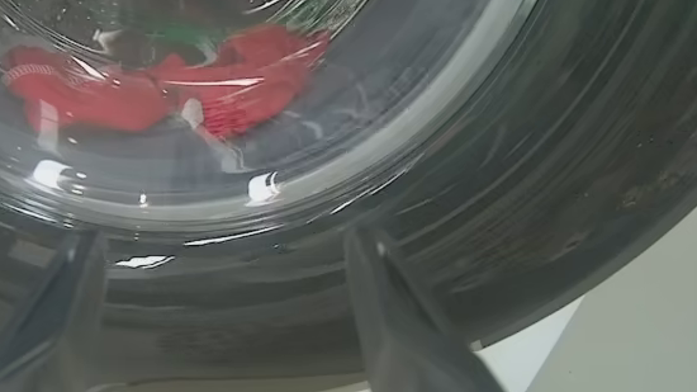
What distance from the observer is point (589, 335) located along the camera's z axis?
29.78 inches

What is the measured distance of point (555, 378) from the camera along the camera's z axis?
0.689 metres

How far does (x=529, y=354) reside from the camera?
17.97 inches

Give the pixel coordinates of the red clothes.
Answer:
[176,88]

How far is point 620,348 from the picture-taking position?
0.752 metres

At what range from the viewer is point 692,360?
2.500 ft

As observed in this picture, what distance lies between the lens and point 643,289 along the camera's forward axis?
84.3cm
